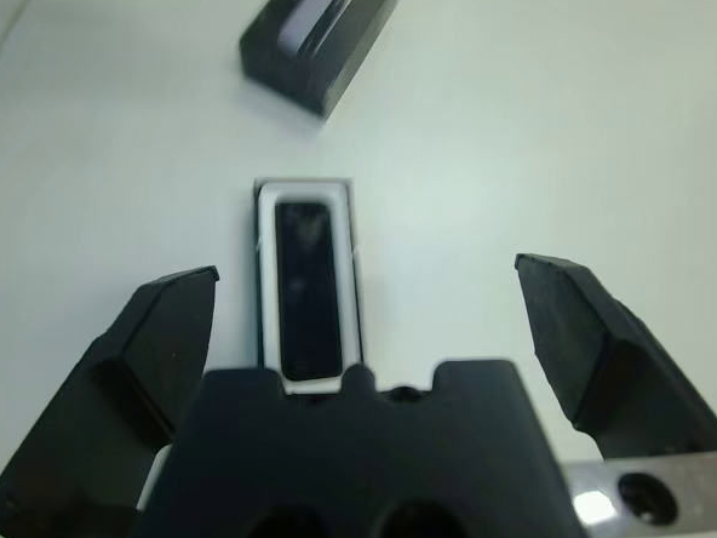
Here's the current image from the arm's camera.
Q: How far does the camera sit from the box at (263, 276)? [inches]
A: around 6.6 in
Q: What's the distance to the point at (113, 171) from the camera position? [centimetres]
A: around 18.8 cm
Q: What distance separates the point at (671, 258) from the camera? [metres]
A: around 0.245 m
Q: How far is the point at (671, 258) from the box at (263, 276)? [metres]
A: around 0.275 m
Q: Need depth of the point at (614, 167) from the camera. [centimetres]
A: around 25.5 cm
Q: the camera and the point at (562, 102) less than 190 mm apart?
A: nope
